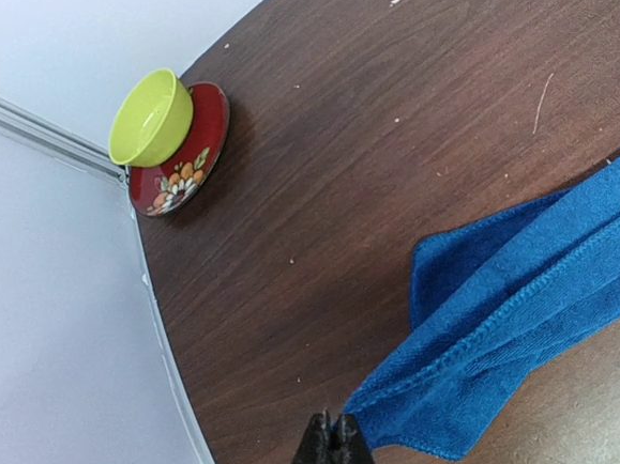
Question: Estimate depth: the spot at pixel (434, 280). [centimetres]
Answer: 20.8 centimetres

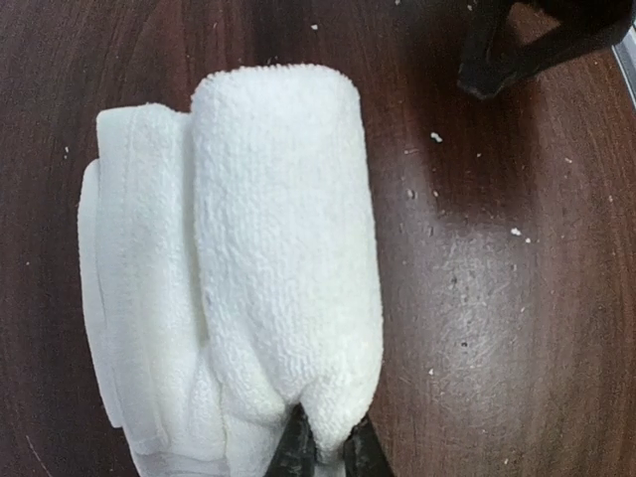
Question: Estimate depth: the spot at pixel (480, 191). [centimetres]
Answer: 12.3 centimetres

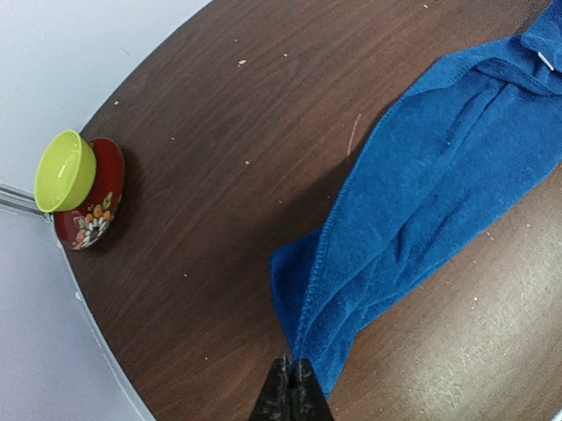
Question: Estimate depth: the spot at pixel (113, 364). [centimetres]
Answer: 29.9 centimetres

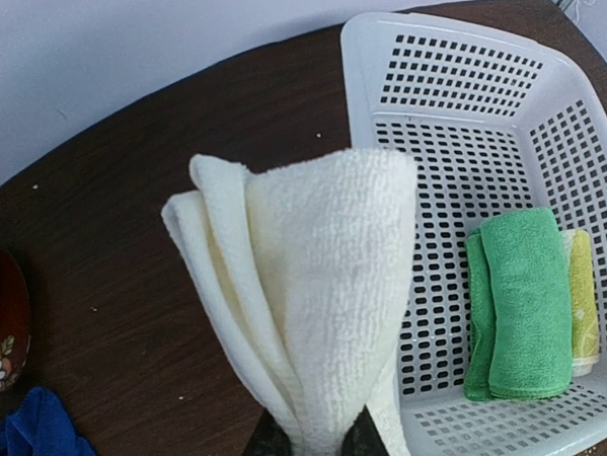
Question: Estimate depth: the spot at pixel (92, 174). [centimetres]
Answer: 29.7 centimetres

